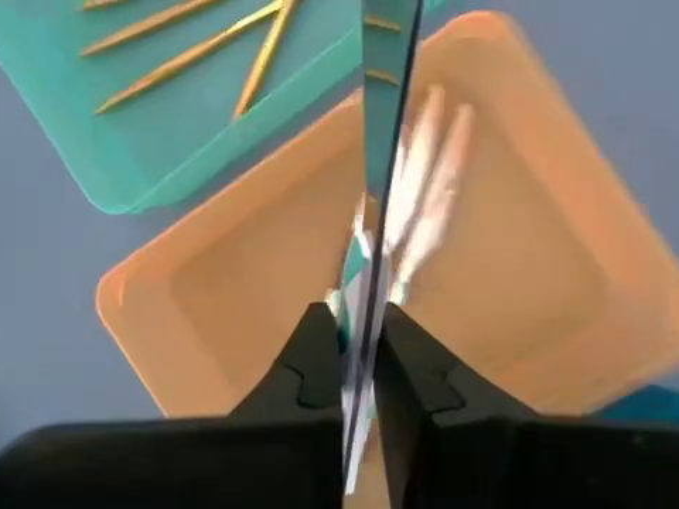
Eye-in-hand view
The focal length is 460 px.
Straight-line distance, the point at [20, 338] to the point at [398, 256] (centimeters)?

I get 28.8 centimeters.

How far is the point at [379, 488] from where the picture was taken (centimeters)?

Close to 26.3 centimeters.

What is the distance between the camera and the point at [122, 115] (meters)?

Close to 0.308 meters.

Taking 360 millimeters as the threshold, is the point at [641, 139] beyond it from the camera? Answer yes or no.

No

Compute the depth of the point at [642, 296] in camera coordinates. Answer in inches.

9.9 inches or so.

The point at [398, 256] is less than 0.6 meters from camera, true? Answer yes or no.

Yes

